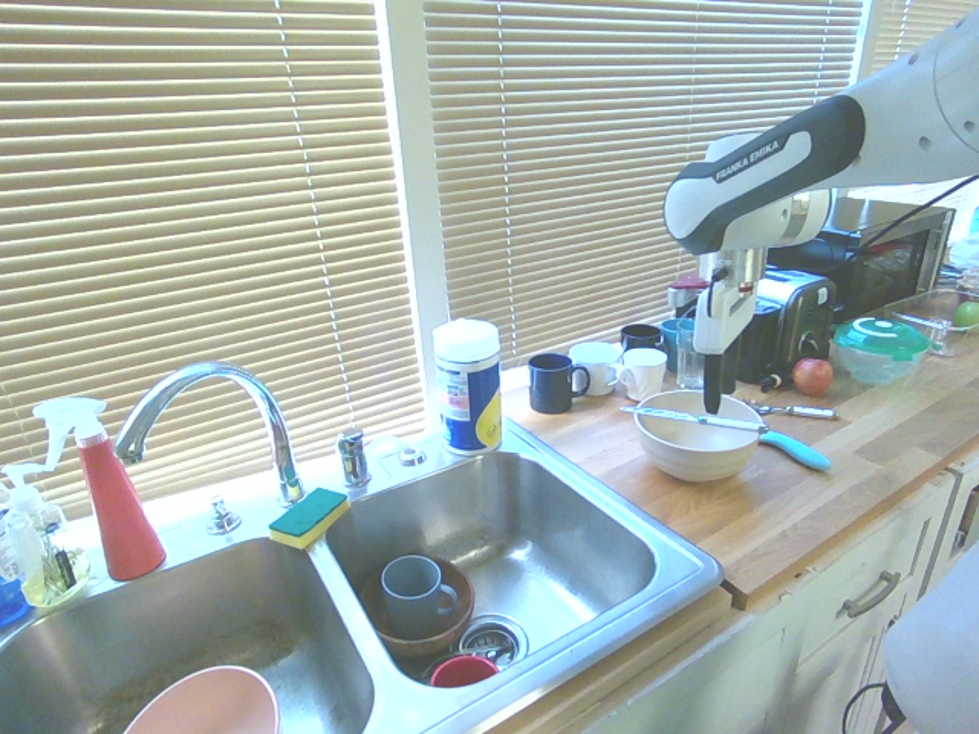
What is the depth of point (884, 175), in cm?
48.2
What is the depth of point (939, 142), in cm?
43.8
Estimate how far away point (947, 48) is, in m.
0.410
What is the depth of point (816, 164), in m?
0.499
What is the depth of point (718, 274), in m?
0.747
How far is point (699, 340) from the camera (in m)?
0.746
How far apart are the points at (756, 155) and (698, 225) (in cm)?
9.9
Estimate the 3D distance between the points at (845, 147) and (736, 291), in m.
0.303
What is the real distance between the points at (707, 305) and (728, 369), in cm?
19.0
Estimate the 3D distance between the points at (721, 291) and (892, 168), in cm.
27.1
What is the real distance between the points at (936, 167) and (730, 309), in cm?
32.2
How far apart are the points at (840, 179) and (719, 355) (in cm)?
30.6
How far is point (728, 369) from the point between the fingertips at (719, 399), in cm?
5.2
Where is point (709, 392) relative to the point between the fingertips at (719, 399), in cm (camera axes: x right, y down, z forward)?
-3.2, -1.3, -4.8
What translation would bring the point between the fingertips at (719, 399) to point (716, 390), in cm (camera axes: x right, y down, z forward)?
-2.5, -1.5, -5.5
